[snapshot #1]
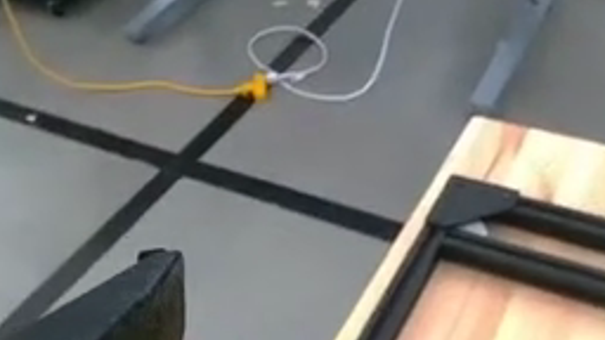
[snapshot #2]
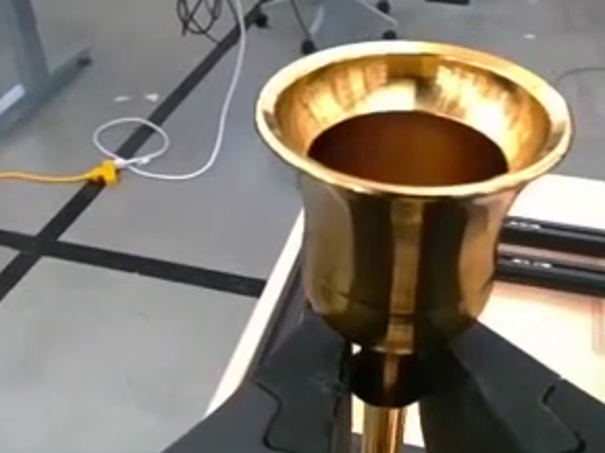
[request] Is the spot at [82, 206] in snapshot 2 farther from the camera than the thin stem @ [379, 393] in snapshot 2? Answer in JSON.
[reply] {"answer": true}
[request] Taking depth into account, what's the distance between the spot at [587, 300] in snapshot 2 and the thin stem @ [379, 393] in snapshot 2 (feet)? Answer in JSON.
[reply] {"answer_ft": 1.8}
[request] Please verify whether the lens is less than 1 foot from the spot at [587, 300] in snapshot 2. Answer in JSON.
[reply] {"answer": false}
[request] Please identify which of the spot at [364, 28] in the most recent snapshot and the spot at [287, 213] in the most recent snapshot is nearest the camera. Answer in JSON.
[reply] {"answer": "spot at [287, 213] in the most recent snapshot"}
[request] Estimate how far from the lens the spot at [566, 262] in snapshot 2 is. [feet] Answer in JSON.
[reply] {"answer_ft": 2.0}
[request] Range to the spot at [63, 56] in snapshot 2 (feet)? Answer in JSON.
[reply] {"answer_ft": 9.9}
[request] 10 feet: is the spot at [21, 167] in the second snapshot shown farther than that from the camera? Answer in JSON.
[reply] {"answer": false}
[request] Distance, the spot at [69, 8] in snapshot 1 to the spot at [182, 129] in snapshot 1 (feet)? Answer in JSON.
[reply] {"answer_ft": 3.1}
